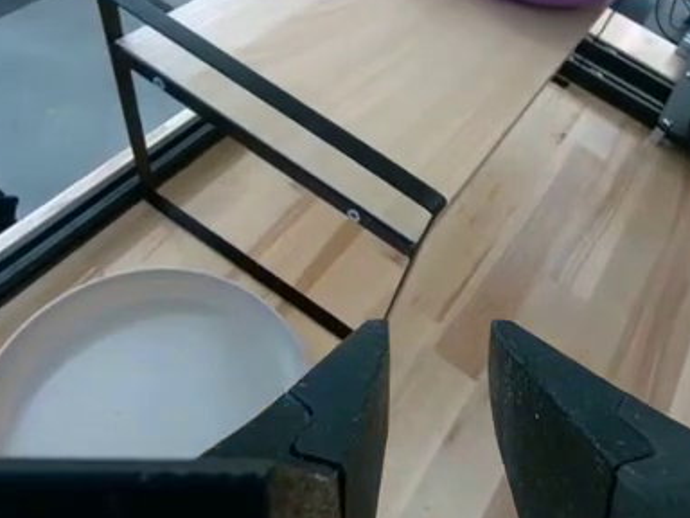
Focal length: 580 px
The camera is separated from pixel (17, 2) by 6 feet.
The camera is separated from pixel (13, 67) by 6 feet.
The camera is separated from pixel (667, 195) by 2 feet.
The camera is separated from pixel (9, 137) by 5 feet.
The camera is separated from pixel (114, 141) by 5 feet.
